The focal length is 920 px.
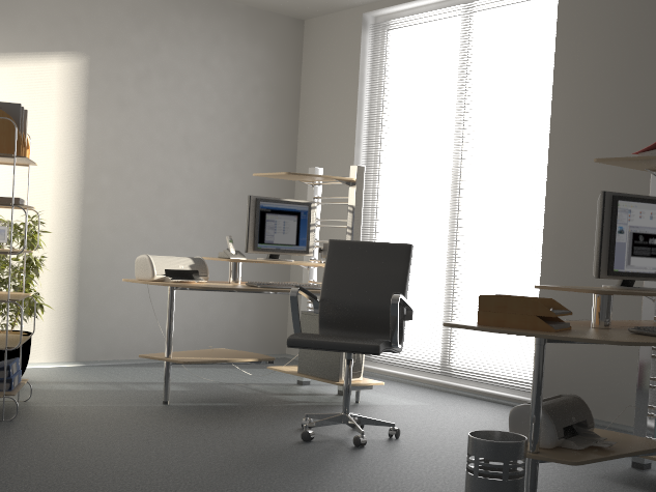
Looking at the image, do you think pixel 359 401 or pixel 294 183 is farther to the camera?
pixel 294 183

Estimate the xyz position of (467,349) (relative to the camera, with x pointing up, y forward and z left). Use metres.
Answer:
(-0.75, 6.57, -1.01)

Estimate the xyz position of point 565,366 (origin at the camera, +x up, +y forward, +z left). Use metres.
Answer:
(-0.77, 5.81, -1.53)

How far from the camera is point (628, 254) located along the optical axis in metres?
3.94

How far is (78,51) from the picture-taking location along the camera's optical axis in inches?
274

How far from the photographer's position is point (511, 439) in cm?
327

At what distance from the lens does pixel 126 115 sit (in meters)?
7.21

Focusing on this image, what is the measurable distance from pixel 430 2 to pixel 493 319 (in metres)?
4.23

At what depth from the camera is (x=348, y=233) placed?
625 cm

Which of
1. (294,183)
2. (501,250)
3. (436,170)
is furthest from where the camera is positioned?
(294,183)

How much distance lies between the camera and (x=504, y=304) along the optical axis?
346cm

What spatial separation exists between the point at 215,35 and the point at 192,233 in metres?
1.63

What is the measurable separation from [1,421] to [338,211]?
3.60 meters

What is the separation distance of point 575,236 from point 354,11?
297cm

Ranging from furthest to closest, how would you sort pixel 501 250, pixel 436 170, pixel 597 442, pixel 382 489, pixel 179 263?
pixel 436 170 → pixel 501 250 → pixel 179 263 → pixel 382 489 → pixel 597 442

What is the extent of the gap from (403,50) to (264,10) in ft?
4.62

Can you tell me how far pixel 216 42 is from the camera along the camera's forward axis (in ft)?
25.2

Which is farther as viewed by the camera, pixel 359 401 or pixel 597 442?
pixel 359 401

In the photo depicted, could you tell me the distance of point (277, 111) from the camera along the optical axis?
26.5 ft

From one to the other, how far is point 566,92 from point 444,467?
282 centimetres

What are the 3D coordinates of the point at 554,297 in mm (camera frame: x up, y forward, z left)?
(-337, 5907, -1478)

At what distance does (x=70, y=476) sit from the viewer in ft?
12.4

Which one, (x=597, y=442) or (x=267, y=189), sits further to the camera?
(x=267, y=189)
